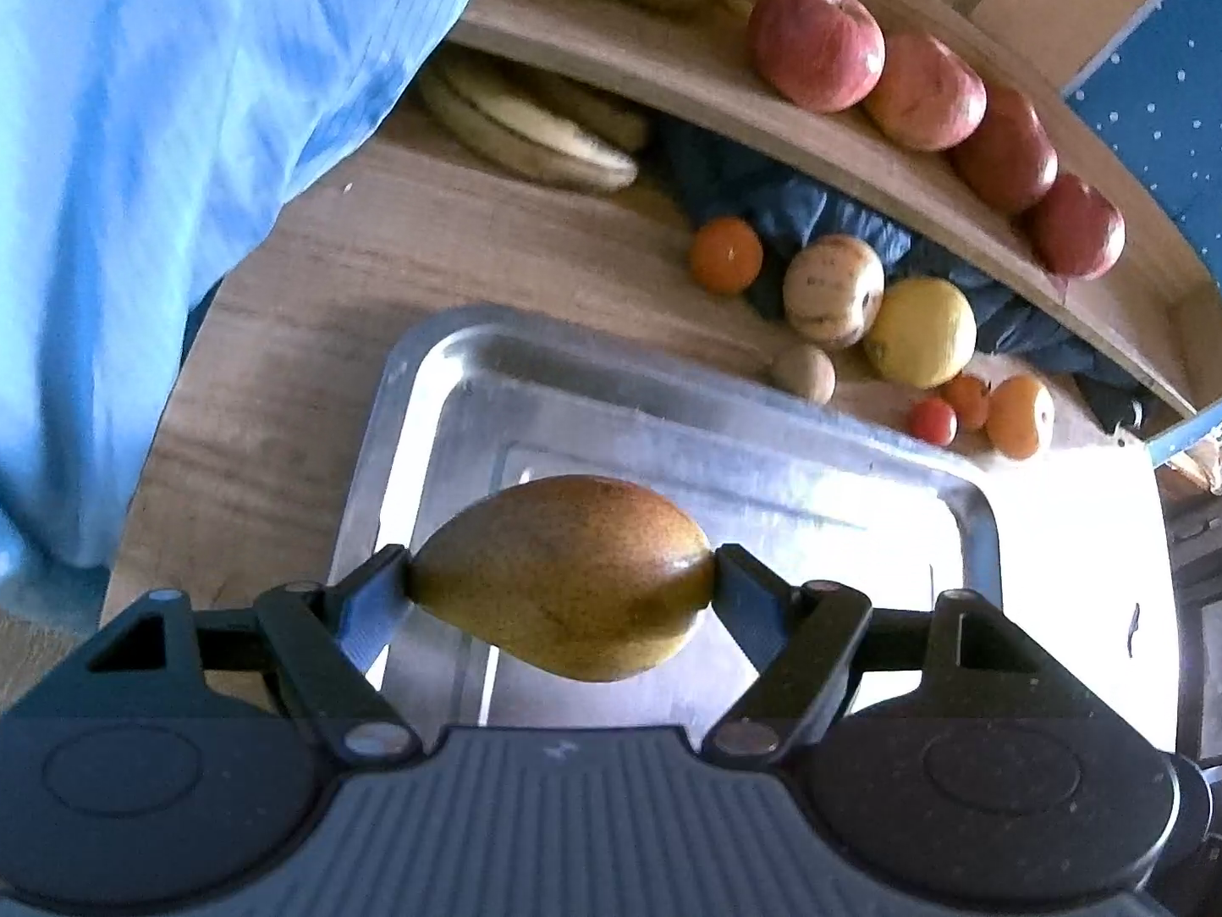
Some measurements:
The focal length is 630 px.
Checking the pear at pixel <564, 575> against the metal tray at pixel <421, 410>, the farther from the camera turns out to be the metal tray.
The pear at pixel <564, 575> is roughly 6 centimetres across.
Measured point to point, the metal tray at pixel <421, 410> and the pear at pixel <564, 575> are 9 centimetres apart.
